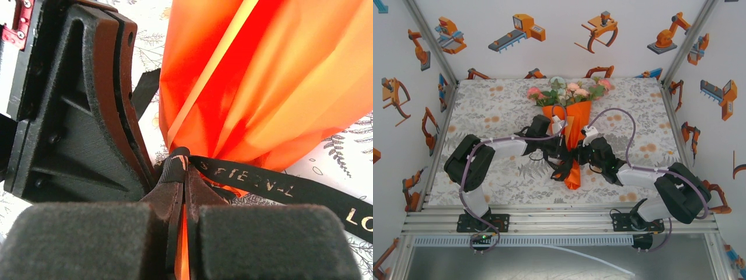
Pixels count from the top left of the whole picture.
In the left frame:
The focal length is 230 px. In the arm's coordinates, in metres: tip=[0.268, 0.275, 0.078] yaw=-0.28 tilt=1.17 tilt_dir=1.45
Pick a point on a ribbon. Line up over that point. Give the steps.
Ribbon: at (262, 183)
Where the gripper would land: (184, 168)
Error right in the image ≈ 0.045 m
Error up in the image ≈ -0.009 m
Image right, in the arm's axes = (cos(yaw), sin(yaw)) = (cos(-0.28), sin(-0.28)) = (0.961, -0.276)
Image up, in the arm's axes = (-sin(yaw), cos(yaw)) = (0.276, 0.961)
Move = error right × image right + error up × image up = 0.045 × (0.961, -0.276) + (-0.009) × (0.276, 0.961) = (0.041, -0.021) m
Target = tip + move = (0.268, 0.275) + (0.041, -0.021) = (0.309, 0.254) m
Distance to move = √(0.041² + (-0.021)²) = 0.046 m
Lined up to begin with (within 0.02 m)? 0.046 ≥ 0.02, so no
